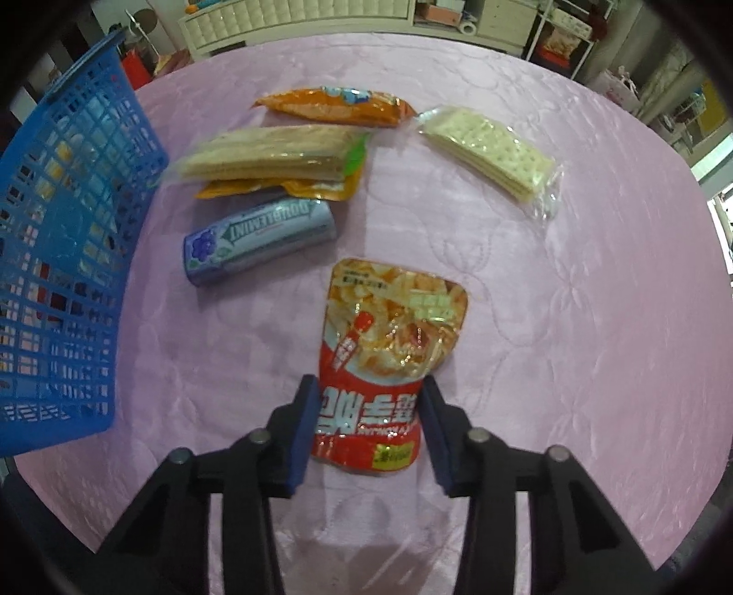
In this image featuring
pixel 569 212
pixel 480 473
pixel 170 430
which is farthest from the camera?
pixel 569 212

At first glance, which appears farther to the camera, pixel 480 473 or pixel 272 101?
pixel 272 101

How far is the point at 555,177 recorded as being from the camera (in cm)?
14.0

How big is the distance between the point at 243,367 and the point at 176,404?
0.146 ft

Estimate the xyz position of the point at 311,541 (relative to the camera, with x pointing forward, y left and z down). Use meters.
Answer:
(0.094, 0.026, 0.106)

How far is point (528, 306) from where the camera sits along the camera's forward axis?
0.120 metres

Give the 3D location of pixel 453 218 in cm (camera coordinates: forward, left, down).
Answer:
(13.1, -4.3, -4.7)

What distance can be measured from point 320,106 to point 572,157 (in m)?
0.185

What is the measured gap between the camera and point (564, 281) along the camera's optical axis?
12.3 cm

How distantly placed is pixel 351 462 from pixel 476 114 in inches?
8.59

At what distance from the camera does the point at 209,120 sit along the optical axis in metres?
0.154

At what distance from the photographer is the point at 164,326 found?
0.117 m

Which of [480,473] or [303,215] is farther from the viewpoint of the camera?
[303,215]

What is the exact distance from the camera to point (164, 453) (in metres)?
0.102

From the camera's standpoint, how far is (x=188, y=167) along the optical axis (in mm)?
117

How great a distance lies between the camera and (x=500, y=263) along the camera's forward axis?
12.5cm

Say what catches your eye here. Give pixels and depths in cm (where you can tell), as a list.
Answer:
- Doublemint gum pack [257,238]: 11.0 cm
- red noodle-snack pouch [394,343]: 9.6 cm
- orange snack bag [335,105]: 13.6 cm
- clear cracker pack [490,151]
- wafer pack [270,154]: 11.1 cm

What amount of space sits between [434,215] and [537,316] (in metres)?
0.071
